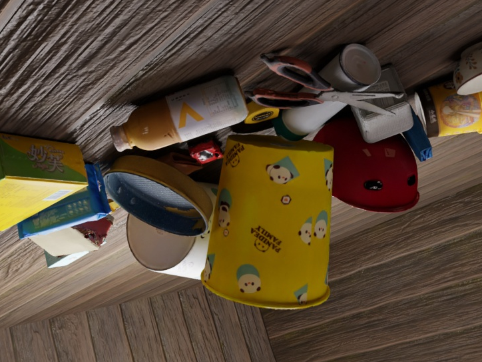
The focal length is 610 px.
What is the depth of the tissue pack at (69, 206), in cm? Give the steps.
Edge pixels: (17, 224), (108, 200)
Physical size across the view ≈ 15.5 cm
Apparent size = √((108 - 17)² + (224 - 200)²) = 94 px
Depth = focal length × physical size / apparent size = 610 × 15.5 / 94 = 100.6 cm
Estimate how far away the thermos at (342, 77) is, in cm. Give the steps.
Edge pixels: (283, 137), (373, 52)
Physical size across the view ≈ 19.2 cm
Apparent size = √((373 - 283)² + (137 - 52)²) = 124 px
Depth = focal length × physical size / apparent size = 610 × 19.2 / 124 = 94.5 cm
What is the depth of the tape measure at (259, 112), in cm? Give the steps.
Edge pixels: (247, 112), (279, 112)
Physical size across the view ≈ 5.0 cm
Apparent size = 279 - 247 = 32 px
Depth = focal length × physical size / apparent size = 610 × 5.0 / 32 = 95.3 cm
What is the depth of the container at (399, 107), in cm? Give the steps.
Edge pixels: (382, 67), (407, 130)
Physical size across the view ≈ 11.4 cm
Apparent size = √((407 - 382)² + (130 - 67)²) = 68 px
Depth = focal length × physical size / apparent size = 610 × 11.4 / 68 = 102.3 cm
